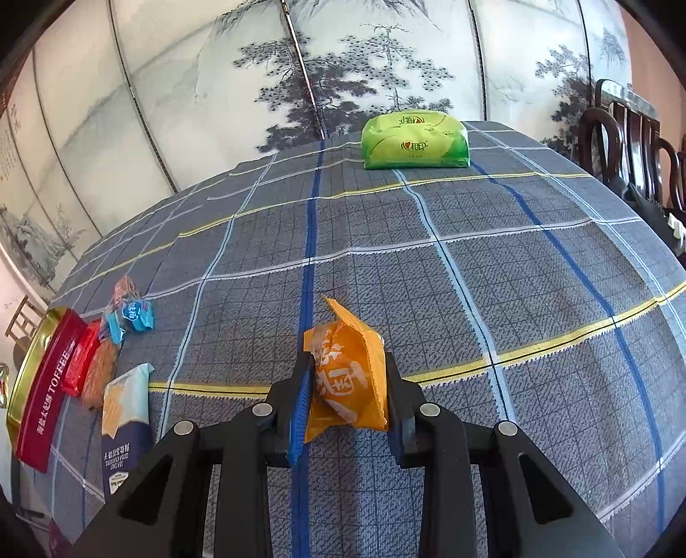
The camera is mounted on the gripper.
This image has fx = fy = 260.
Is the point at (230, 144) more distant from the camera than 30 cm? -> Yes.
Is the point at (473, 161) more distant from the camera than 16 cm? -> Yes.
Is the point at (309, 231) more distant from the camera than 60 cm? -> No.
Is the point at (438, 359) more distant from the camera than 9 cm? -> Yes.
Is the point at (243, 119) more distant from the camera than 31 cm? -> Yes.
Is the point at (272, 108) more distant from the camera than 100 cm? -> No.
